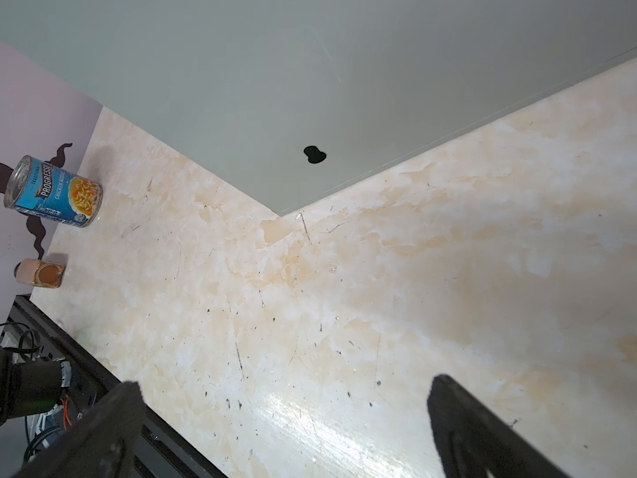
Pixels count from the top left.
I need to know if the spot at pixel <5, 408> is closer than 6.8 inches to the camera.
No.
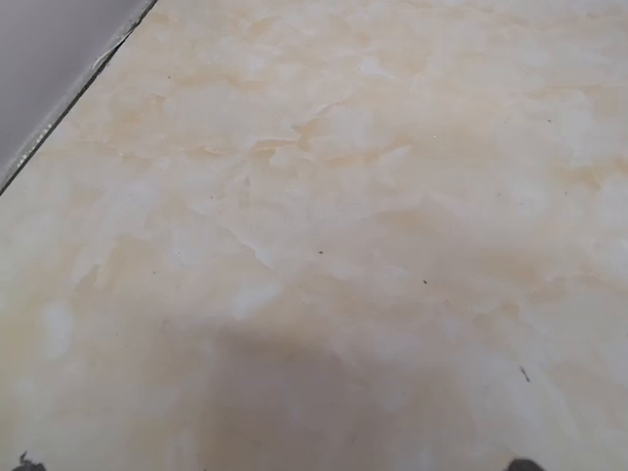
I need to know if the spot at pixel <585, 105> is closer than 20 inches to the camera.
Yes.
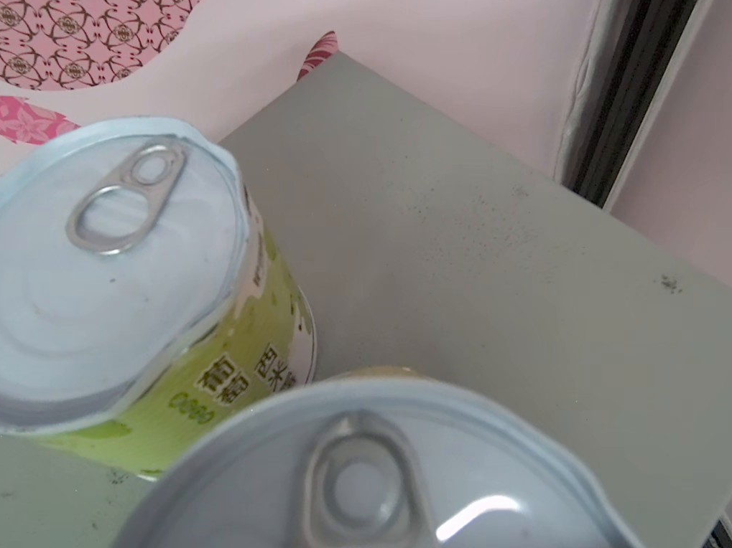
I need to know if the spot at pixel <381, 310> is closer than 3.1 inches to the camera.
No.
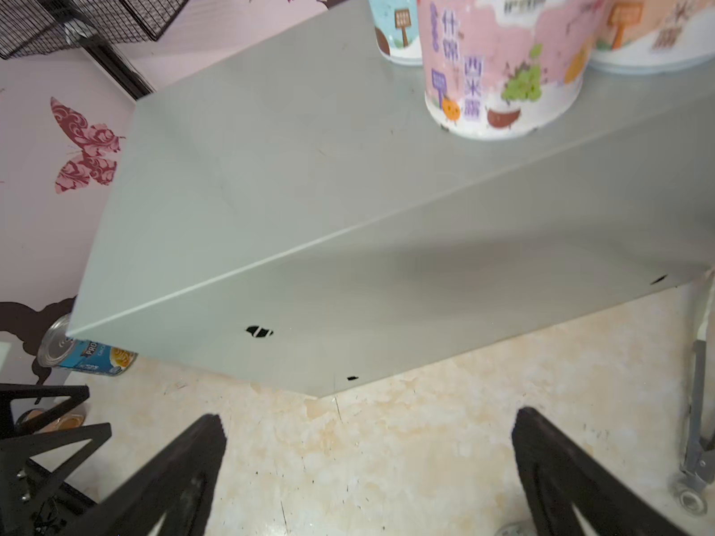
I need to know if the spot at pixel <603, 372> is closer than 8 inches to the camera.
No.
